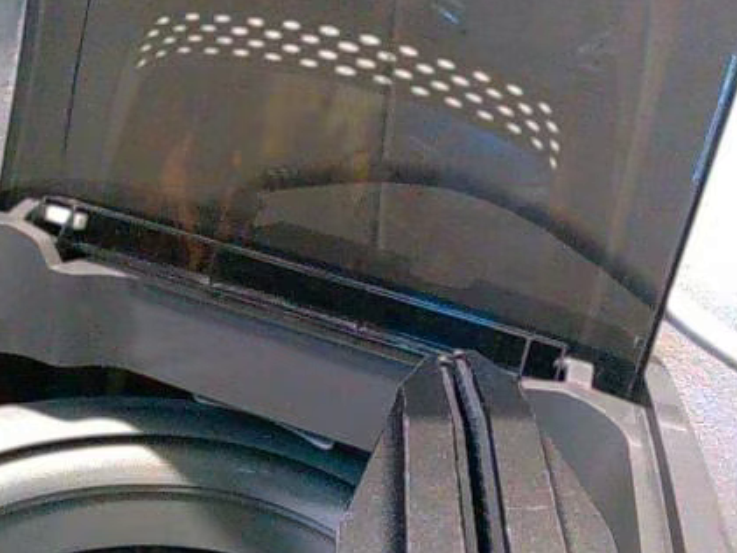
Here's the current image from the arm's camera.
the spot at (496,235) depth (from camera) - 16.1 inches.
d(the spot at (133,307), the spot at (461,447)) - 15.4 inches.
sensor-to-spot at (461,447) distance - 3.3 inches.
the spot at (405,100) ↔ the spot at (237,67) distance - 4.2 inches.
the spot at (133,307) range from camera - 17.4 inches.
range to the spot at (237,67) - 16.9 inches.
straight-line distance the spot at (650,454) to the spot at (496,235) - 5.8 inches.
